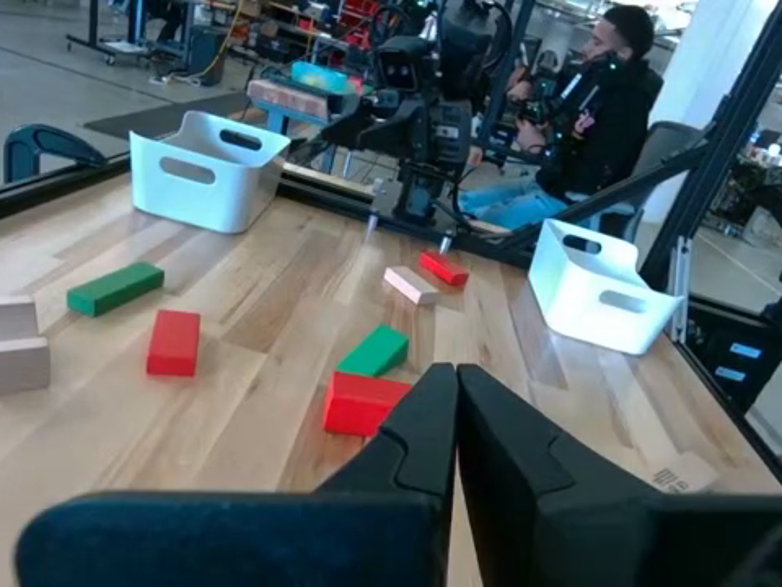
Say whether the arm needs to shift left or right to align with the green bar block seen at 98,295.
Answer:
left
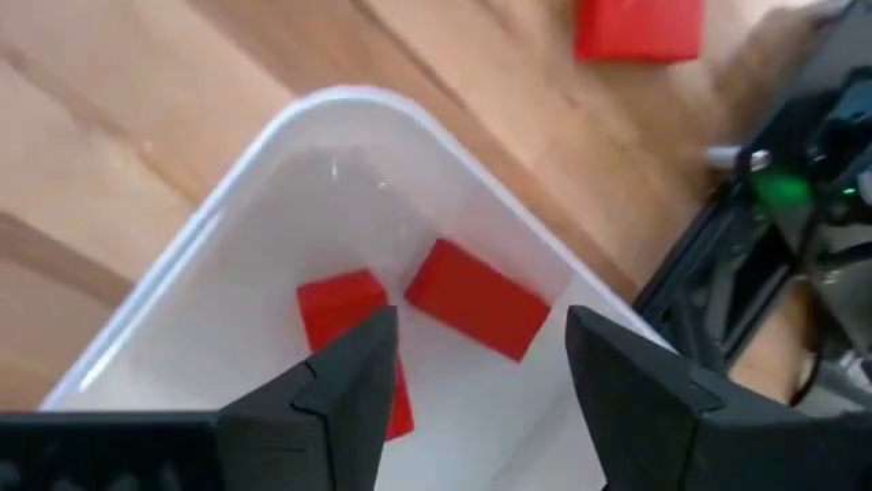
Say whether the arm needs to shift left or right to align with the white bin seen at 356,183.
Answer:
left
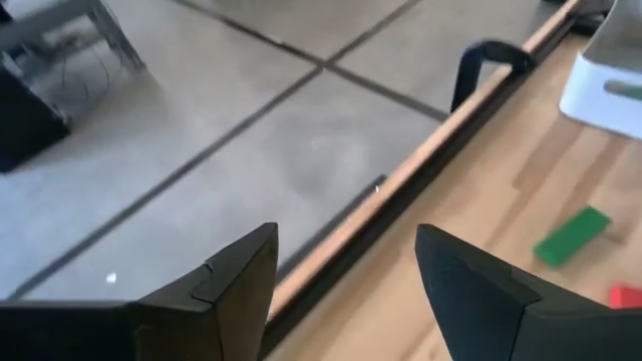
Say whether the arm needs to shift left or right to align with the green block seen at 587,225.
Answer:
right
